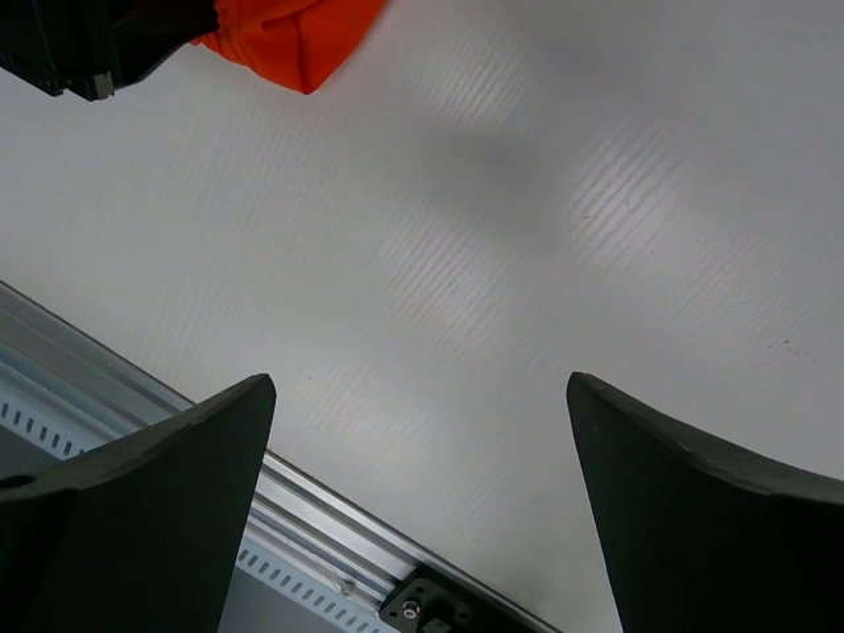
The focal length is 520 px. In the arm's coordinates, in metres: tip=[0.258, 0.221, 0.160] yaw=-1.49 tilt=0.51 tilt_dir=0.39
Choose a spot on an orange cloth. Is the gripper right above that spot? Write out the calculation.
Orange cloth: at (294, 42)
Going straight down, the gripper lands at: (466, 251)
Offset right in the picture ≈ -0.079 m
Offset up in the picture ≈ 0.101 m
Picture right, in the arm's axes = (cos(yaw), sin(yaw)) = (cos(-1.49), sin(-1.49)) = (0.081, -0.997)
Picture up, in the arm's axes = (-sin(yaw), cos(yaw)) = (0.997, 0.081)
Move = offset right * picture right + offset up * picture up = -0.079 * (0.081, -0.997) + 0.101 * (0.997, 0.081) = (0.094, 0.087) m
Target = tip + move = (0.258, 0.221) + (0.094, 0.087) = (0.352, 0.308) m
Length of the move = sqrt(0.094^2 + 0.087^2) = 0.128 m
Lined up (within 0.02 m)? 0.128 >= 0.02, so no
